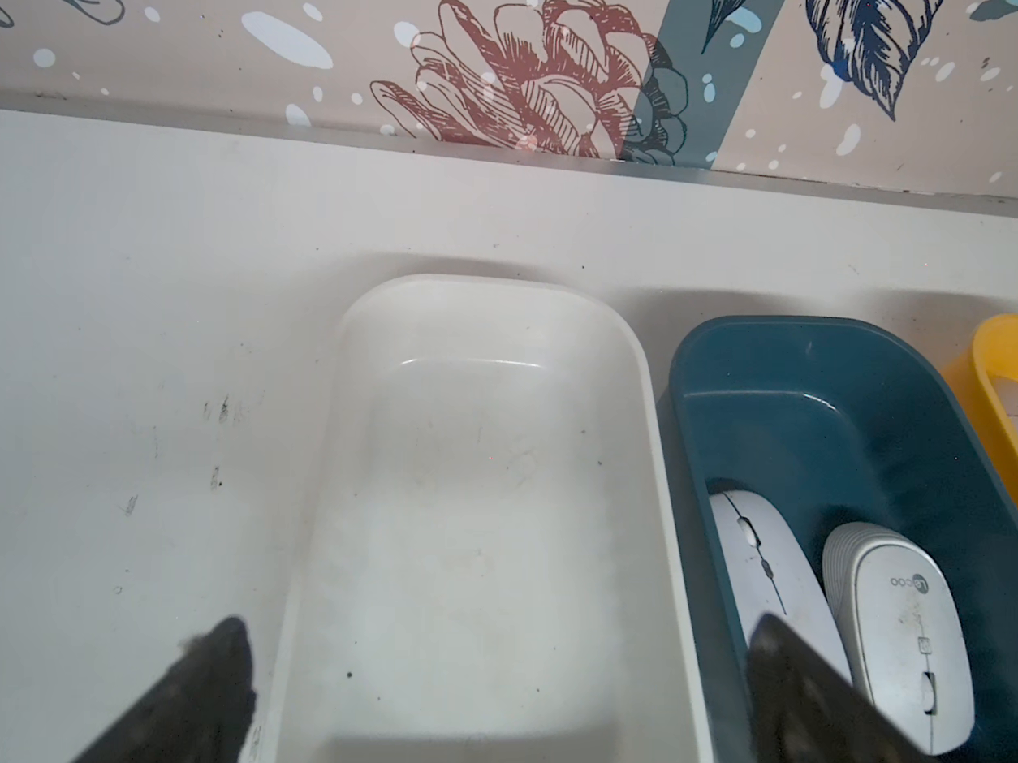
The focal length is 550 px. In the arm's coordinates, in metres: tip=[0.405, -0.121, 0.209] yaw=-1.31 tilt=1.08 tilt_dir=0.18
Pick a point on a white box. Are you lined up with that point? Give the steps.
White box: pixel (478, 286)
Where the gripper would land, going straight down: (433, 697)
Error right in the picture ≈ 0.010 m
Error up in the picture ≈ 0.178 m
Picture right, in the arm's axes = (cos(yaw), sin(yaw)) = (cos(-1.31), sin(-1.31)) = (0.258, -0.966)
Picture up, in the arm's axes = (-sin(yaw), cos(yaw)) = (0.966, 0.258)
Move = error right · picture right + error up · picture up = 0.010 · (0.258, -0.966) + 0.178 · (0.966, 0.258) = (0.175, 0.036) m
Target = tip + move = (0.405, -0.121) + (0.175, 0.036) = (0.580, -0.085) m
Length of the move = √(0.175² + 0.036²) = 0.179 m
Lined up (within 0.02 m)? 0.179 ≥ 0.02, so no
